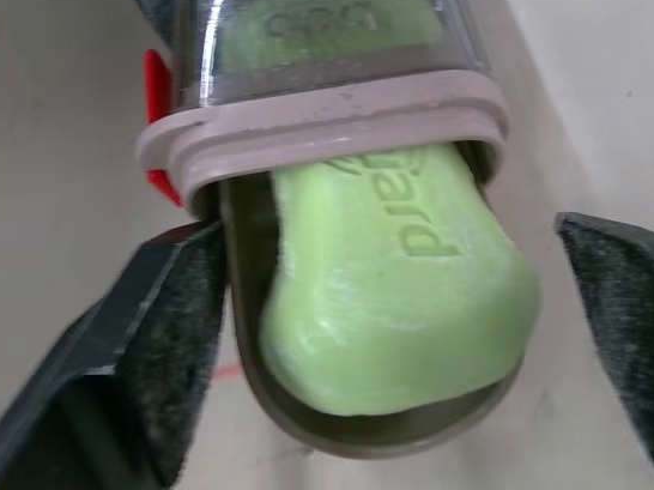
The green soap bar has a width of 4 cm.
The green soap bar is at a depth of 7 cm.
